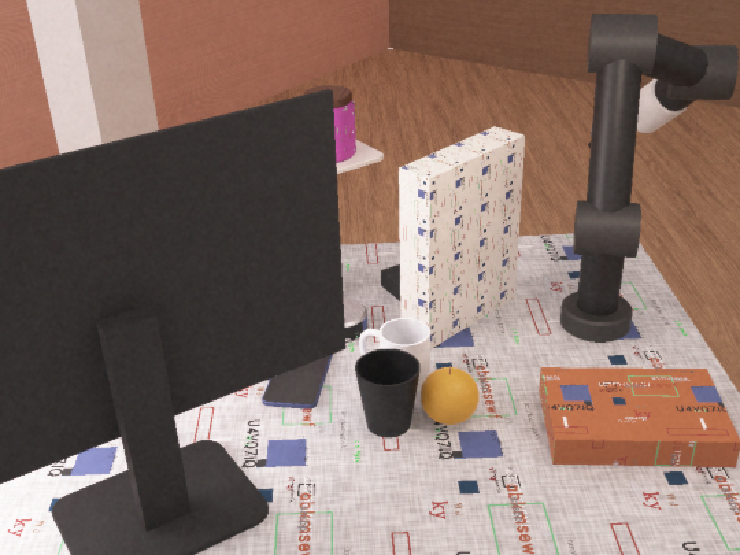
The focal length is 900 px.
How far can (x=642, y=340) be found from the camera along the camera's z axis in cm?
133.2

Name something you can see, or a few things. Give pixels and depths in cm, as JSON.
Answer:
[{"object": "monitor", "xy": [82, 322], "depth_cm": 88.3}, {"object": "box", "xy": [636, 418], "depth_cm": 111.4}, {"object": "cup", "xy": [388, 400], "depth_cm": 111.4}]

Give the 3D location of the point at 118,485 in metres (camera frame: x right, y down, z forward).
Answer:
(-0.304, 0.252, 1.072)

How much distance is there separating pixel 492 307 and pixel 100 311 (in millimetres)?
694

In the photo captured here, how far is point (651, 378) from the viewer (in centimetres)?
118.4

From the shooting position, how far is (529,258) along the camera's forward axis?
155.9 cm

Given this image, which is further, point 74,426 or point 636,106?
point 636,106

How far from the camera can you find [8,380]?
86.2 centimetres

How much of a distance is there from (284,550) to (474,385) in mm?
326

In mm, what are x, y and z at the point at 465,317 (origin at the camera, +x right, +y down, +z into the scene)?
(143, 60, 1362)

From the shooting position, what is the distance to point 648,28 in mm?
1216

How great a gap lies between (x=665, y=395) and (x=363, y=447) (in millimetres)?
387

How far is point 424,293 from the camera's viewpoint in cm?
128.2

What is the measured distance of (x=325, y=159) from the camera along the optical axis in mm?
971

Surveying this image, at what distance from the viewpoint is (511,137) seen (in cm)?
130.4

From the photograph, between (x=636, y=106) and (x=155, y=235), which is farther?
(x=636, y=106)

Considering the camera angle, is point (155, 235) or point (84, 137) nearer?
point (155, 235)

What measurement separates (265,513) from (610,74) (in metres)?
0.736
